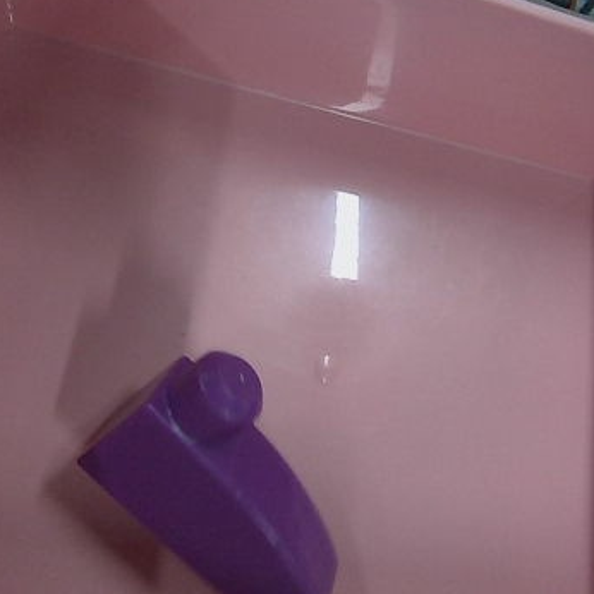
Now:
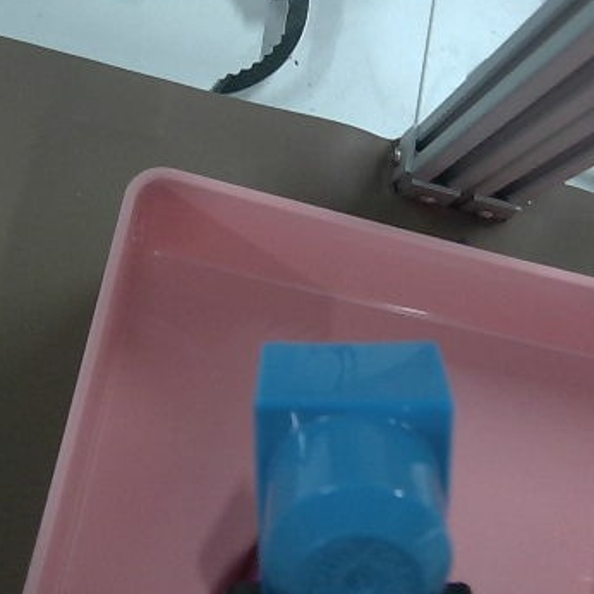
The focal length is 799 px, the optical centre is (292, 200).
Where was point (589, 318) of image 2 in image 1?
[529, 85]
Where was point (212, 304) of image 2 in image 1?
[86, 86]
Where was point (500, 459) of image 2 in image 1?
[428, 270]
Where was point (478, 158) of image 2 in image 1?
out of view
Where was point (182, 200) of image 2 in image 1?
out of view
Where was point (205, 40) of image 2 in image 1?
out of view
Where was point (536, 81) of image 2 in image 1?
out of view
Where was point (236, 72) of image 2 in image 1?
out of view
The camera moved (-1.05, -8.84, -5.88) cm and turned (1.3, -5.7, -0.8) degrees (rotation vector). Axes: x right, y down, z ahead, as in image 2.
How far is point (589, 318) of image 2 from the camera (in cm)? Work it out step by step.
Same point in image 1: (529, 85)
Lens distortion: small
With the camera's turn undone = (529, 85) rotated by (-1.3, 5.7, 0.8) degrees = (619, 104)
Disparity in y = 104 - 318 = -214 px
Pixels from centre = 104 - 200 = -96 px
Depth = (focal length * move down - pixels from centre * move ahead) / disparity = (799 * (-8.84) - (-96) * (-5.88)) / (-214) = (-7063.16 - 564.48) / (-214) = -7627.64 / (-214) = 35.6 cm
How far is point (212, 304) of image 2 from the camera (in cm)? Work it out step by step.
Same point in image 1: (86, 86)
Lens distortion: small
With the camera's turn undone = (86, 86) rotated by (-1.3, 5.7, 0.8) degrees = (171, 104)
Disparity in y = 104 - 304 = -200 px
Pixels from centre = 104 - 200 = -96 px
Depth = (focal length * move down - pixels from centre * move ahead) / disparity = (799 * (-8.84) - (-96) * (-5.88)) / (-200) = (-7063.16 - 564.48) / (-200) = -7627.64 / (-200) = 38.1 cm
